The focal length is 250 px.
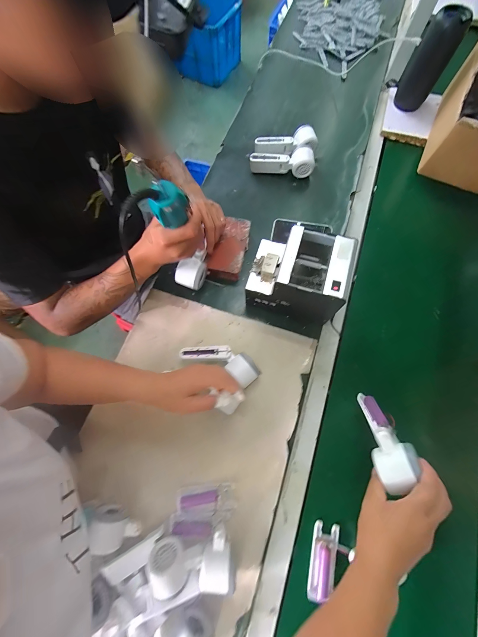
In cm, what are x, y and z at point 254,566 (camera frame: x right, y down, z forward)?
(2.7, 42.5, 41.9)

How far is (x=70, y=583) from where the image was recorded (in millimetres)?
219

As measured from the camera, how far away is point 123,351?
52.1 centimetres

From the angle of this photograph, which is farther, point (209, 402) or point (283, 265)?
point (283, 265)

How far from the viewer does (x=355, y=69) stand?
773 mm

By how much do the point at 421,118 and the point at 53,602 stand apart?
1177 millimetres

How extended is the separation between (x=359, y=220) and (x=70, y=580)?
2.538ft

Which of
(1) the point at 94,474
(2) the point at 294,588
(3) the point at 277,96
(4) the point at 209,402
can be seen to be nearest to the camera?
(4) the point at 209,402

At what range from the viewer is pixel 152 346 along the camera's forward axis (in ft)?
1.736

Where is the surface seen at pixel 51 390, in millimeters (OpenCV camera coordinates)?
(-259, 100, 341)

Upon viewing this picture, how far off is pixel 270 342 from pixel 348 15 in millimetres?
1189

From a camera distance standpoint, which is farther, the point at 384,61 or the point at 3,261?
the point at 384,61

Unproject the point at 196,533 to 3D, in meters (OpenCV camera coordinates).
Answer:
(-0.073, 0.370, 0.423)

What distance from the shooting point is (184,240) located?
0.383 m

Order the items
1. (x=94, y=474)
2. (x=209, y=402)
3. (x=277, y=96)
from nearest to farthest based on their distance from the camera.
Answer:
(x=209, y=402) < (x=94, y=474) < (x=277, y=96)

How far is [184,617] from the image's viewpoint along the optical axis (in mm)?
382

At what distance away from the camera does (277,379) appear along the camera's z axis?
0.516 meters

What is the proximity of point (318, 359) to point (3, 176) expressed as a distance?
23.73 inches

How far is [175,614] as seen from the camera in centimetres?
38.9

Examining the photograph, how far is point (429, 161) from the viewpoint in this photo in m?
0.597

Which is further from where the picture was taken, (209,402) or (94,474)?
(94,474)

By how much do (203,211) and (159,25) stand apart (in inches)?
10.43

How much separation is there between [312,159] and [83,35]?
0.493m
